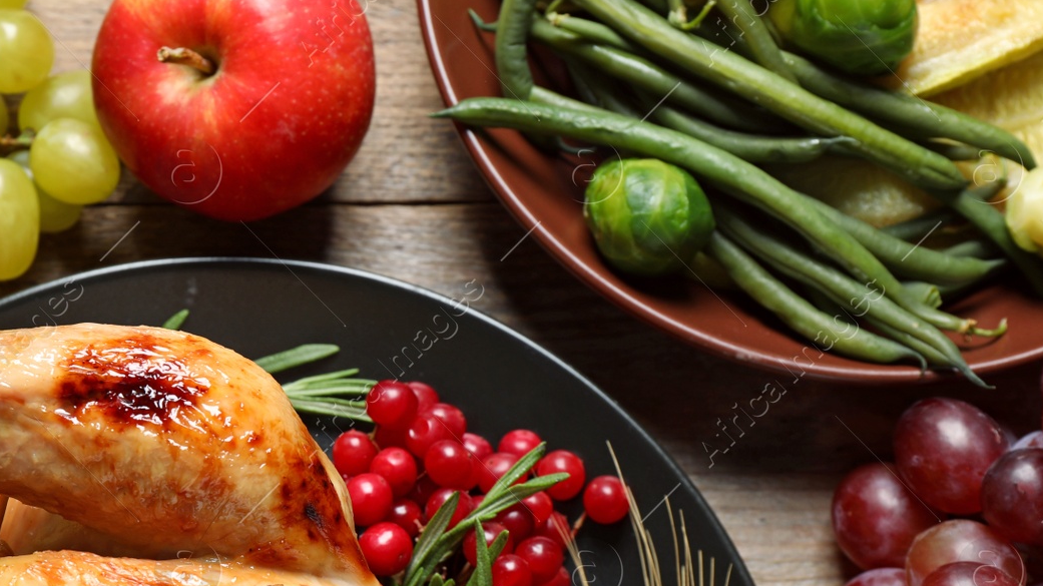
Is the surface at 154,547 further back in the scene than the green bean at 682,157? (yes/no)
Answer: No
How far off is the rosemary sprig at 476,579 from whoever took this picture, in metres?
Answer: 0.459
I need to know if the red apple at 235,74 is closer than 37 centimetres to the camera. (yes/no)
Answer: No
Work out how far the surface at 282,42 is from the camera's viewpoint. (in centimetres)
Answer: 48.9
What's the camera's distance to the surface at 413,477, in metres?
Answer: 0.500
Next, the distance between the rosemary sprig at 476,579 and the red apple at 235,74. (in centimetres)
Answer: 15.5
